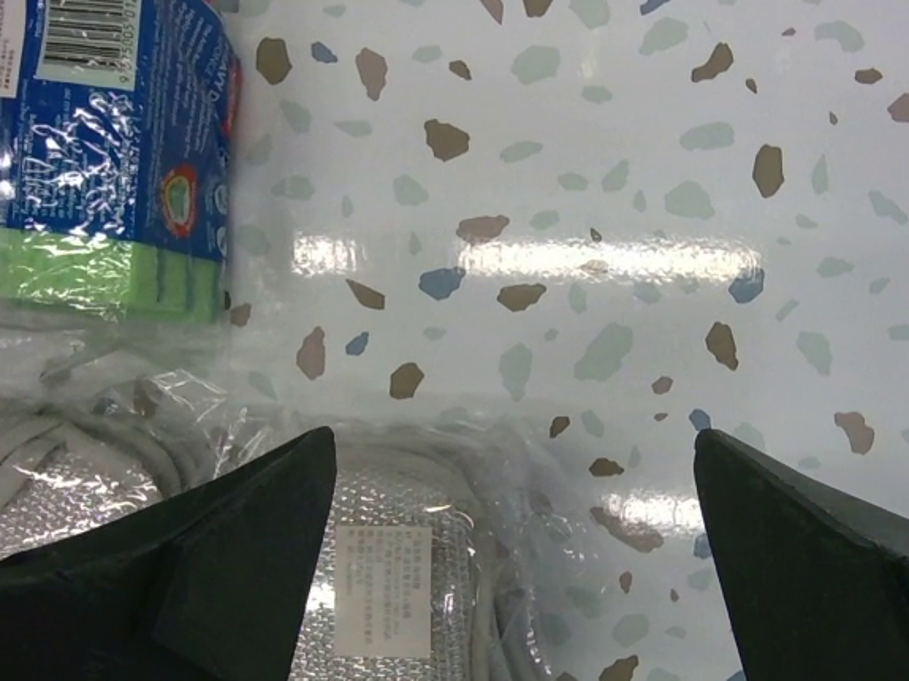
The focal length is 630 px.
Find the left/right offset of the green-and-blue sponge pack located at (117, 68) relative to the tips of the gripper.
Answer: left: 12.1 centimeters
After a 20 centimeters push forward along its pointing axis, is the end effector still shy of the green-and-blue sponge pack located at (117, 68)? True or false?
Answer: false
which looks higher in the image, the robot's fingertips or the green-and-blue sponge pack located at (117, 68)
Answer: the green-and-blue sponge pack located at (117, 68)
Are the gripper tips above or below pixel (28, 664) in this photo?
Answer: above
